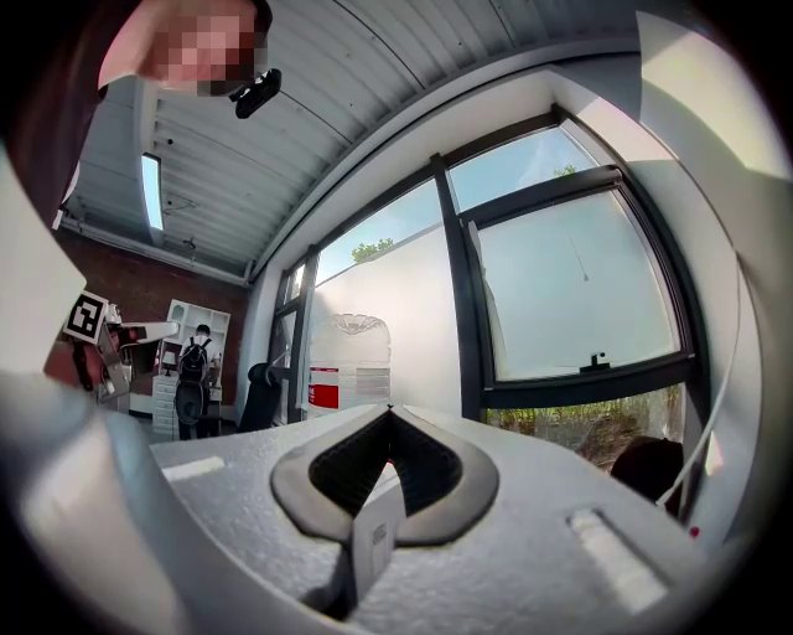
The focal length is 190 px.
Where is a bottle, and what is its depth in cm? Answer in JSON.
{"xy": [351, 347], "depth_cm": 45.6}
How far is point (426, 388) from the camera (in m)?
0.872
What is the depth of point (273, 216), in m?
1.940
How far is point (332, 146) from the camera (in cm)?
123.7
